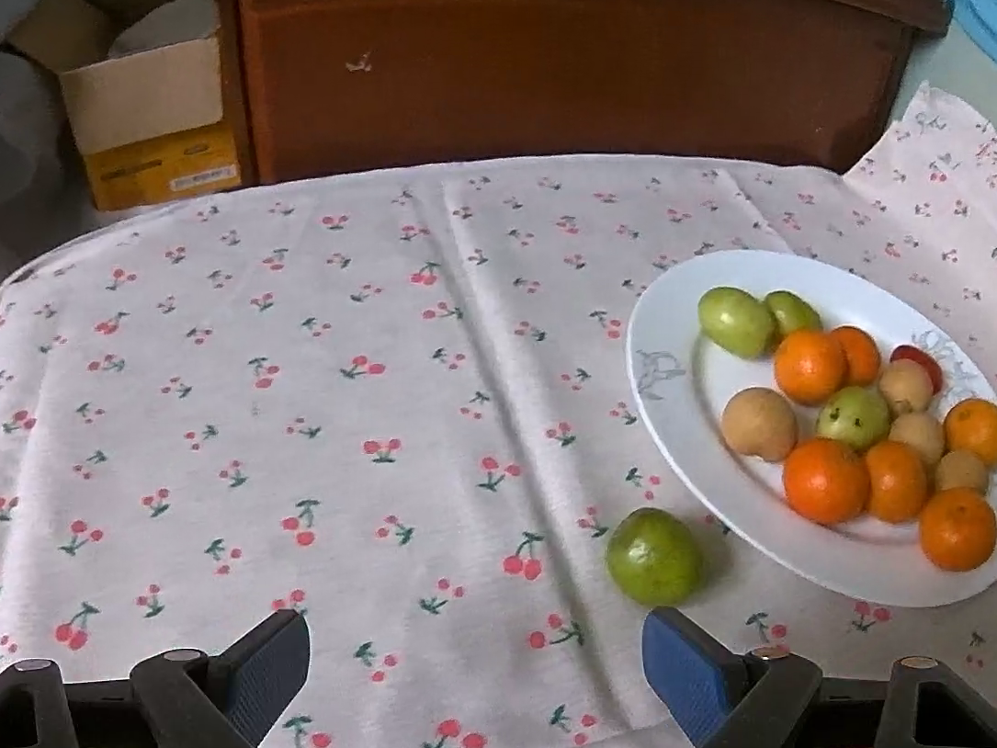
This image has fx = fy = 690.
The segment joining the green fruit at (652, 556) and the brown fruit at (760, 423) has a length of 7.2cm.
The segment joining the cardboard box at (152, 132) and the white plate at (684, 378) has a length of 41.8cm.
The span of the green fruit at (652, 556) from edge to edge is 3.2cm.
